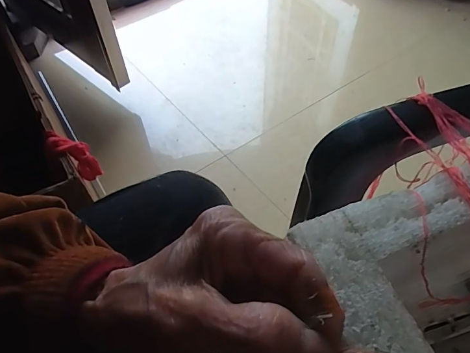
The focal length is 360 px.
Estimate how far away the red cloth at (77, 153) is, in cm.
50.4
